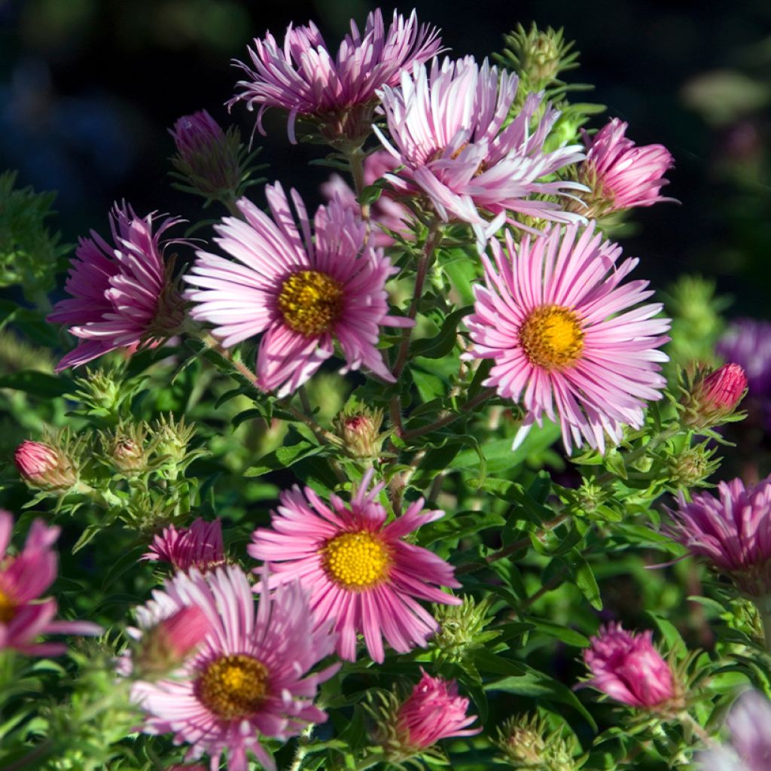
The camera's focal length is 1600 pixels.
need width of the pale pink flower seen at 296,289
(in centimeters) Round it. About 4 centimeters.
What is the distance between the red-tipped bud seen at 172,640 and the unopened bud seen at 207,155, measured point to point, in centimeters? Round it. About 11 centimeters.
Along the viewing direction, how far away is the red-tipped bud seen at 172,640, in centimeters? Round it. About 25 centimeters.
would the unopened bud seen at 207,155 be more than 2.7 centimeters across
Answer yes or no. No.
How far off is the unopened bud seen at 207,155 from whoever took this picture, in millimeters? About 313 millimeters.
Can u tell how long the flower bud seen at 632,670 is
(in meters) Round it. About 0.02 meters.
